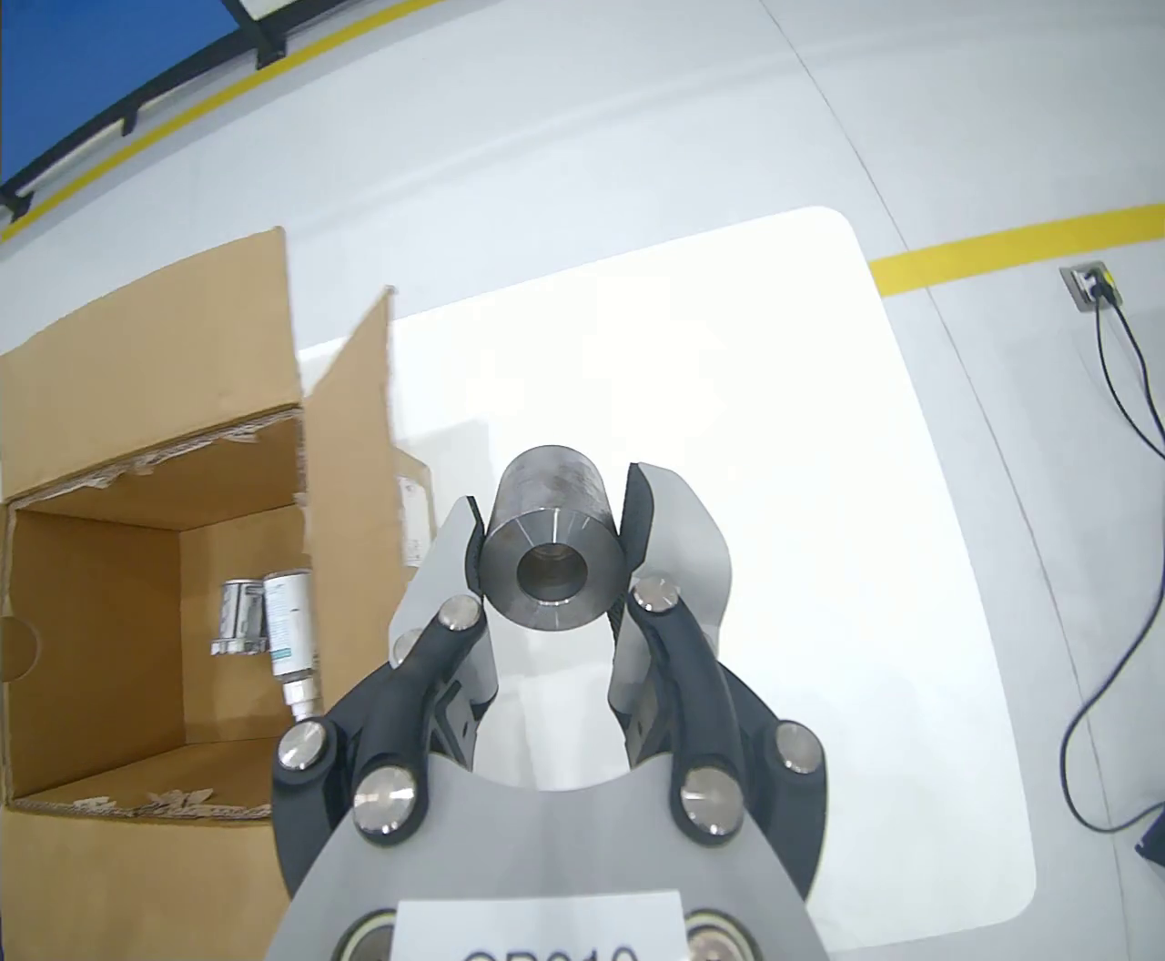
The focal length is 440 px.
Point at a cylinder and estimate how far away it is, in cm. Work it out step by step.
Location: (552, 565)
Edges: (480, 558), (613, 521)
Size in the image = sqrt((613 - 480)^2 + (558 - 521)^2) = 138 px
Physical size: about 3.4 cm
Distance = focal length * physical size / size in the image = 440 * 3.4 / 138 = 10.8 cm
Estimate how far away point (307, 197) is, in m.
1.349
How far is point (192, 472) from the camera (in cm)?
31.7
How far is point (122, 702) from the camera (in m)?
0.360
